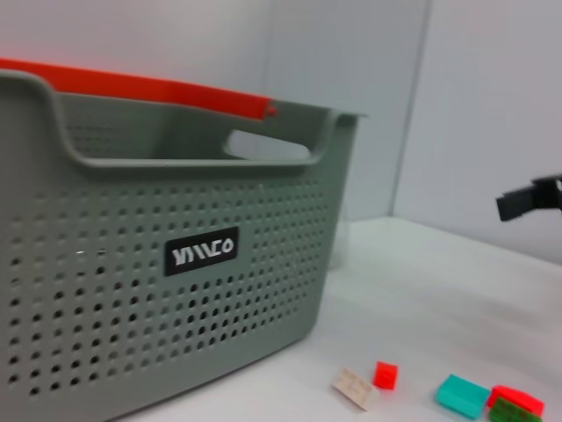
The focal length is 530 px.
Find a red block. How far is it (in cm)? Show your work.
Location: (385, 373)
Edges: (383, 388), (388, 364)
Size in the image = sqrt((388 - 383)**2 + (388 - 364)**2) = 25 px
Actual size ~ 1.8 cm
Distance from the camera = focal length * actual size / size in the image = 530 * 1.8 / 25 = 38.2 cm
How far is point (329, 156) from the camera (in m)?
0.40
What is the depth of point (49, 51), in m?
0.48
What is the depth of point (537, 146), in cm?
85.8
